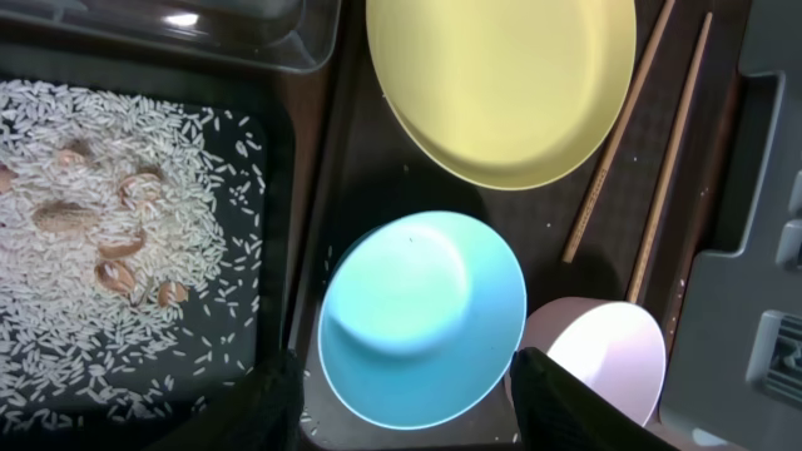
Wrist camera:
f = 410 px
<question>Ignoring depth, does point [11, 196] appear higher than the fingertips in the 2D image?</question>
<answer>Yes.</answer>
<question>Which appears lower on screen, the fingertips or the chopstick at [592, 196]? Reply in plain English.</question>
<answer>In the picture, the fingertips appear lower than the chopstick at [592, 196].</answer>
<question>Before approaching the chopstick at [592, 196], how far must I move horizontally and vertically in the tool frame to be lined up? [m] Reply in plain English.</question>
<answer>The alignment correction needed for the chopstick at [592, 196] in the gripper frame is 0.137 m to the right and 0.038 m down.</answer>
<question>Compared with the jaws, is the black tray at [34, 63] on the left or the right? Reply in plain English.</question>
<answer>To line up with the black tray at [34, 63], the gripper must shift left.</answer>
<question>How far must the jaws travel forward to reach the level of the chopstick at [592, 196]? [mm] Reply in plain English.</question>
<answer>Only counting the approach direction, the chopstick at [592, 196] is forward of the fingertip plane by 205 mm.</answer>
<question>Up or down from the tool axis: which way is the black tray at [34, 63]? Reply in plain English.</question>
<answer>In gripper coordinates, the vertical direction toward the black tray at [34, 63] is up.</answer>
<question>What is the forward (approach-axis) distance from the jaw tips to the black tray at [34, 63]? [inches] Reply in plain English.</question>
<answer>The forward offset of the black tray at [34, 63] from the gripper's fingertips along the tool axis is 4.6 in.</answer>
